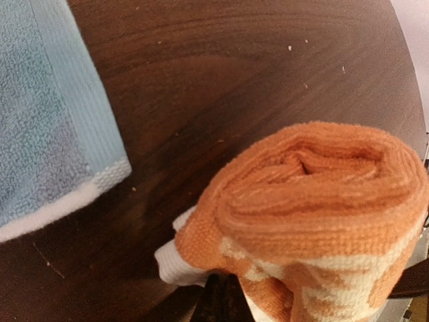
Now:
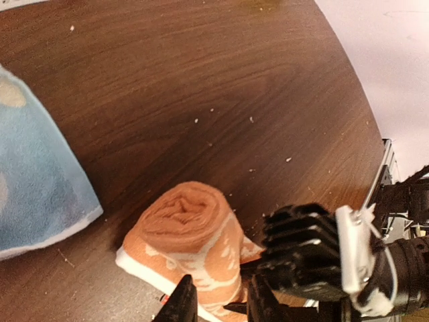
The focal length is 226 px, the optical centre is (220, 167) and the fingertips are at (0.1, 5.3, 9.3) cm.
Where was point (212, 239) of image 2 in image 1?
[415, 226]
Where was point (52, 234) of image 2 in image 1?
[16, 214]
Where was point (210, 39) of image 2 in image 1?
out of view
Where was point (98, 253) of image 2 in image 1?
[114, 254]
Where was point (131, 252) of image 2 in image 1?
[194, 257]
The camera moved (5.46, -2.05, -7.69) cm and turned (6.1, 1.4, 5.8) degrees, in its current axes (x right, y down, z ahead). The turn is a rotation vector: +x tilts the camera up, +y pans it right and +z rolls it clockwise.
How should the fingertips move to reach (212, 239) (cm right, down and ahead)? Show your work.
In image 1: (415, 226)
Lens distortion: too large to triangulate
Estimated depth ≈ 11.8 cm
Right of the camera = (x - centre x) × depth / focal length = (212 - 220) × 11.8 / 226 = -0.4 cm
Down from the camera = (y - centre y) × depth / focal length = (239 - 167) × 11.8 / 226 = 3.8 cm
From the fingertips = (right, down, depth) - fingertips = (-0.4, 3.8, 11.8) - (0.1, 5.3, 9.3) = (-0.5, -1.5, 2.5) cm
Would the fingertips close on that exact spot? no
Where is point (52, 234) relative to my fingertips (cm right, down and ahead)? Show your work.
In image 1: (16, 214)
Lens distortion: too large to triangulate
Estimated depth ≈ 12.1 cm
Right of the camera ≈ -11.5 cm
Down from the camera ≈ 4.6 cm
From the fingertips = (right, down, depth) - fingertips = (-11.5, 4.6, 12.1) - (0.1, 5.3, 9.3) = (-11.6, -0.7, 2.8) cm
Would the fingertips close on that exact spot? no
